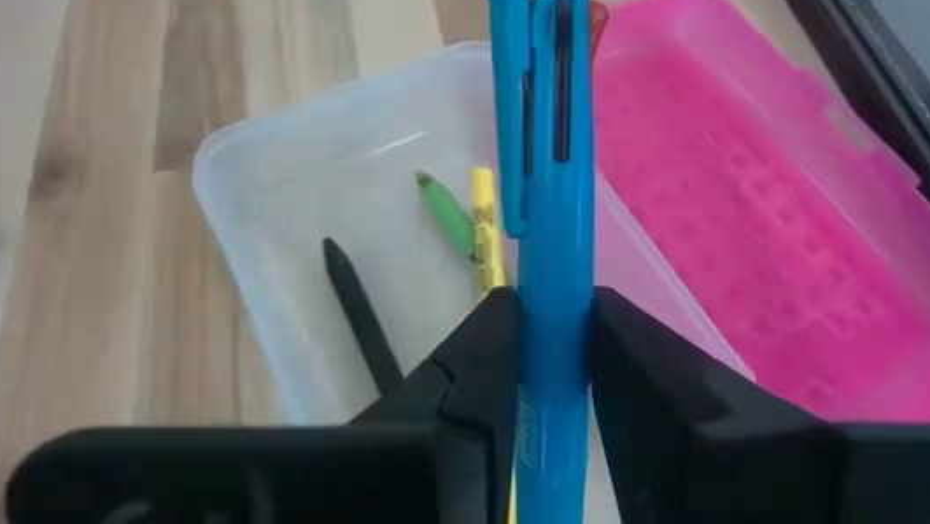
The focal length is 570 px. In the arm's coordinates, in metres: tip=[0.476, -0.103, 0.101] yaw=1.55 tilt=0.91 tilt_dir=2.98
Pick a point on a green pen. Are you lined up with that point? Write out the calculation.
Green pen: pixel (450, 216)
Where the gripper would land if lowered vertically: (548, 308)
Error right in the image ≈ -0.010 m
Error up in the image ≈ 0.075 m
Image right, in the arm's axes = (cos(yaw), sin(yaw)) = (cos(1.55), sin(1.55)) = (0.021, 1.000)
Image up, in the arm's axes = (-sin(yaw), cos(yaw)) = (-1.000, 0.021)
Move = error right * image right + error up * image up = -0.010 * (0.021, 1.000) + 0.075 * (-1.000, 0.021) = (-0.075, -0.008) m
New position = tip + move = (0.476, -0.103) + (-0.075, -0.008) = (0.401, -0.111) m
Length of the move = sqrt((-0.075)^2 + (-0.008)^2) = 0.075 m
Lined up (within 0.02 m)? 0.075 >= 0.02, so no
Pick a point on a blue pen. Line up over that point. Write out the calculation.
Blue pen: pixel (540, 25)
Where the gripper would land if lowered vertically: (548, 308)
Error right in the image ≈ -0.010 m
Error up in the image ≈ 0.033 m
Image right, in the arm's axes = (cos(yaw), sin(yaw)) = (cos(1.55), sin(1.55)) = (0.021, 1.000)
Image up, in the arm's axes = (-sin(yaw), cos(yaw)) = (-1.000, 0.021)
Move = error right * image right + error up * image up = -0.010 * (0.021, 1.000) + 0.033 * (-1.000, 0.021) = (-0.033, -0.009) m
New position = tip + move = (0.476, -0.103) + (-0.033, -0.009) = (0.443, -0.112) m
Length of the move = sqrt((-0.033)^2 + (-0.009)^2) = 0.034 m
Already lined up (within 0.02 m)? 0.034 >= 0.02, so no
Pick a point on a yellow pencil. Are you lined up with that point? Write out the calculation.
Yellow pencil: pixel (486, 225)
Where the gripper would land if lowered vertically: (548, 308)
Error right in the image ≈ 0.004 m
Error up in the image ≈ 0.068 m
Image right, in the arm's axes = (cos(yaw), sin(yaw)) = (cos(1.55), sin(1.55)) = (0.021, 1.000)
Image up, in the arm's axes = (-sin(yaw), cos(yaw)) = (-1.000, 0.021)
Move = error right * image right + error up * image up = 0.004 * (0.021, 1.000) + 0.068 * (-1.000, 0.021) = (-0.068, 0.005) m
New position = tip + move = (0.476, -0.103) + (-0.068, 0.005) = (0.408, -0.098) m
Length of the move = sqrt((-0.068)^2 + 0.005^2) = 0.068 m
Lined up (within 0.02 m)? 0.068 >= 0.02, so no
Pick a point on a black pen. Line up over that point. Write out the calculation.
Black pen: pixel (338, 267)
Where the gripper would land if lowered vertically: (548, 308)
Error right in the image ≈ -0.051 m
Error up in the image ≈ 0.052 m
Image right, in the arm's axes = (cos(yaw), sin(yaw)) = (cos(1.55), sin(1.55)) = (0.021, 1.000)
Image up, in the arm's axes = (-sin(yaw), cos(yaw)) = (-1.000, 0.021)
Move = error right * image right + error up * image up = -0.051 * (0.021, 1.000) + 0.052 * (-1.000, 0.021) = (-0.053, -0.050) m
New position = tip + move = (0.476, -0.103) + (-0.053, -0.050) = (0.423, -0.153) m
Length of the move = sqrt((-0.053)^2 + (-0.050)^2) = 0.073 m
Already lined up (within 0.02 m)? 0.073 >= 0.02, so no
